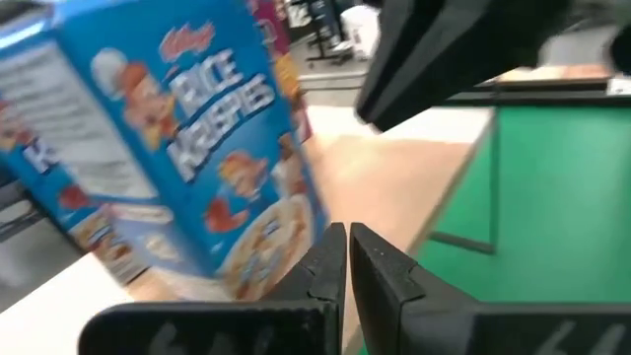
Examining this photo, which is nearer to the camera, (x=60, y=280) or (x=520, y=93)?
(x=60, y=280)

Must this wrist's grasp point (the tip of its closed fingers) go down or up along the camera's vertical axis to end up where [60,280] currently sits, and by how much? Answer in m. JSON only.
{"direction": "down", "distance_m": 0.044}

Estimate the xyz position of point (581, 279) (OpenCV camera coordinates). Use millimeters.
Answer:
(213, 80, 255)

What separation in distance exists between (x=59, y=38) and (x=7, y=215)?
118.46 inches

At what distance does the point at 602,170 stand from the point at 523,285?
186 mm

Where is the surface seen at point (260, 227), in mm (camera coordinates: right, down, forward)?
(-24, 19, 133)

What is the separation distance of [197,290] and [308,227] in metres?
0.057

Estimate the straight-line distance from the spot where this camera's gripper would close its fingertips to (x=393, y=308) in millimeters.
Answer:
49

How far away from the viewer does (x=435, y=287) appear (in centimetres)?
6.3

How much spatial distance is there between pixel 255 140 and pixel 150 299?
106 mm

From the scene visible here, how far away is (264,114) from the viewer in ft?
0.424

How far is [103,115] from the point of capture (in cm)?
9.0

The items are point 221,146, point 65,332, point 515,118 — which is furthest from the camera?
point 515,118

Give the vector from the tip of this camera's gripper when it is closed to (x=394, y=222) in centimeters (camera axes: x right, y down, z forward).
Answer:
(2.8, 0.2, 4.8)

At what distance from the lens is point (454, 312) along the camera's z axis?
1.54 inches

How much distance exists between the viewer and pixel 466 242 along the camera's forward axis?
317mm

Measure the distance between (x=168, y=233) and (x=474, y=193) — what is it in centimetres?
34.9

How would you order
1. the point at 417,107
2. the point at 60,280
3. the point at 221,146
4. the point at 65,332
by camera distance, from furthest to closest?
the point at 60,280 > the point at 65,332 > the point at 417,107 > the point at 221,146

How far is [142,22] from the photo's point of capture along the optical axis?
9.3 cm

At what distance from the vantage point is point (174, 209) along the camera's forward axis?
0.107m

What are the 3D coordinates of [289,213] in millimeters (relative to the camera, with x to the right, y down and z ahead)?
(-13, 15, 147)

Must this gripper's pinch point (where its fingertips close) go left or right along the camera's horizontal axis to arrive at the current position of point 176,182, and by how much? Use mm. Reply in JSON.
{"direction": "left", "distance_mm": 58}

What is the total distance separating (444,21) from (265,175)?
9.2 centimetres

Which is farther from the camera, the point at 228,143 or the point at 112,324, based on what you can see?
the point at 228,143

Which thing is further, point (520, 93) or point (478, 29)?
point (520, 93)

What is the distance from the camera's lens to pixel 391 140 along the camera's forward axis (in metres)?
0.227

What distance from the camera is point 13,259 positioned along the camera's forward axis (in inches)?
88.67
